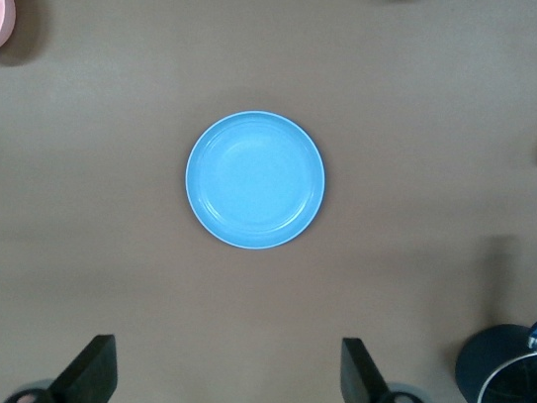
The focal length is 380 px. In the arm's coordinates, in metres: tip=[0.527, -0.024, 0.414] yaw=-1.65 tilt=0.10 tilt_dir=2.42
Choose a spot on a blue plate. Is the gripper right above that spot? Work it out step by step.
Blue plate: pixel (253, 176)
Where the gripper would land: (264, 193)
Gap right in the picture: about -0.015 m
Gap up in the picture: about 0.025 m
Picture right, in the arm's axes = (cos(yaw), sin(yaw)) = (cos(-1.65), sin(-1.65)) = (-0.079, -0.997)
Picture up, in the arm's axes = (-sin(yaw), cos(yaw)) = (0.997, -0.079)
Move = gap right * picture right + gap up * picture up = -0.015 * (-0.079, -0.997) + 0.025 * (0.997, -0.079) = (0.026, 0.013) m
Goal = tip + move = (0.527, -0.024) + (0.026, 0.013) = (0.553, -0.011) m
Length of the move = sqrt(0.026^2 + 0.013^2) = 0.029 m
Lined up (within 0.02 m)? 0.029 >= 0.02, so no
